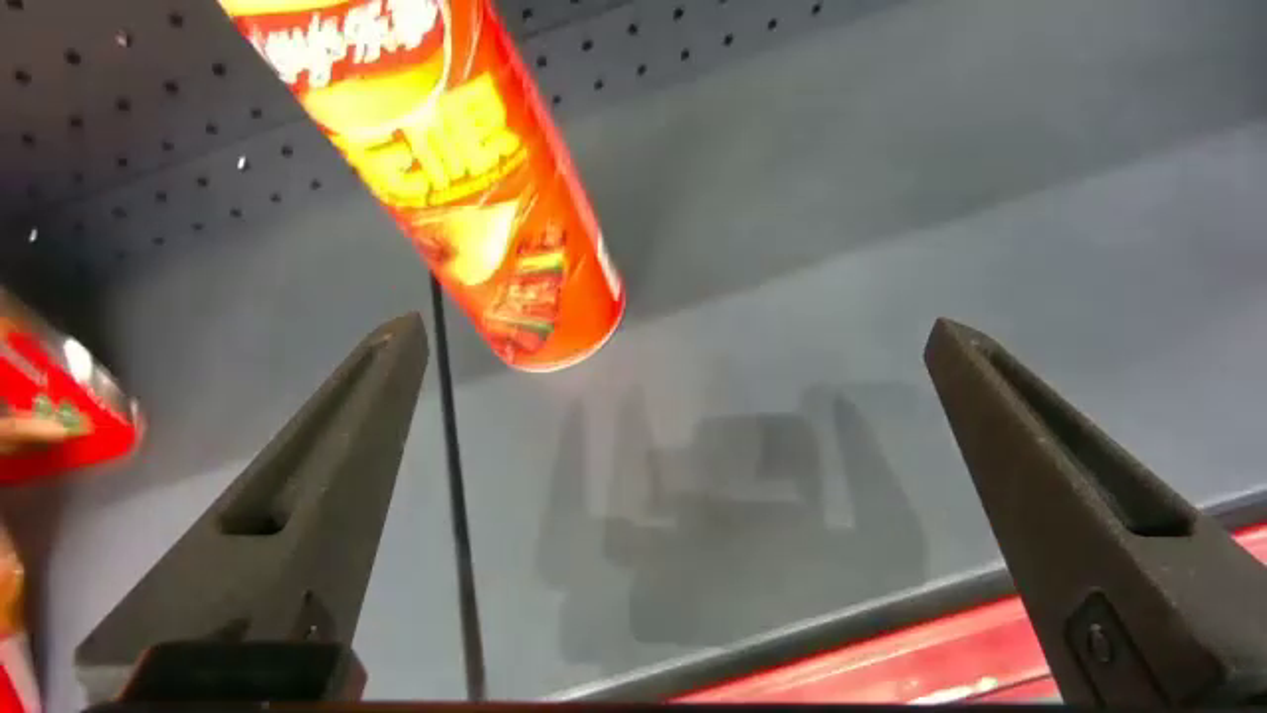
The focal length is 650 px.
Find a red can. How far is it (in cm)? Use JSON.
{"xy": [466, 179], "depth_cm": 19.5}
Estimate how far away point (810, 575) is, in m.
0.219
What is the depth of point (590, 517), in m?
0.247
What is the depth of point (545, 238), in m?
0.226
